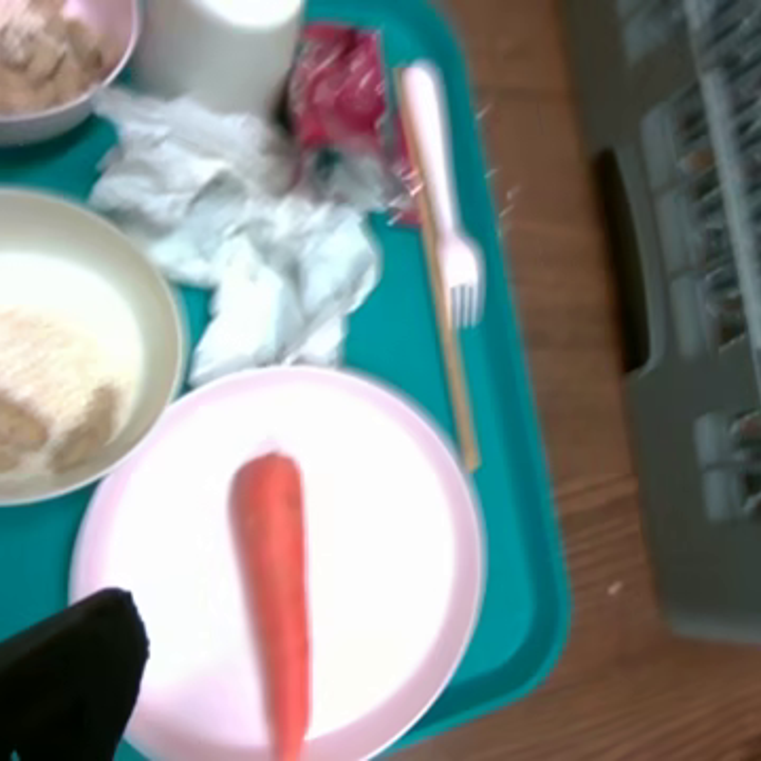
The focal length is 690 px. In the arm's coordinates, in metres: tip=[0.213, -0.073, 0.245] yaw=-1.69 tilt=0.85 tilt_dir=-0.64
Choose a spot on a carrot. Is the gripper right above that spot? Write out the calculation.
Carrot: at (265, 489)
Spot straight below the gripper: (197, 578)
Error right in the picture: about 0.022 m
Error up in the picture: about 0.039 m
Picture right, in the arm's axes = (cos(yaw), sin(yaw)) = (cos(-1.69), sin(-1.69)) = (-0.119, -0.993)
Picture up, in the arm's axes = (-sin(yaw), cos(yaw)) = (0.993, -0.119)
Move = error right * picture right + error up * picture up = 0.022 * (-0.119, -0.993) + 0.039 * (0.993, -0.119) = (0.036, -0.026) m
Target = tip + move = (0.213, -0.073) + (0.036, -0.026) = (0.249, -0.099) m
Length of the move = sqrt(0.036^2 + (-0.026)^2) = 0.044 m
Lined up (within 0.02 m)? 0.044 >= 0.02, so no
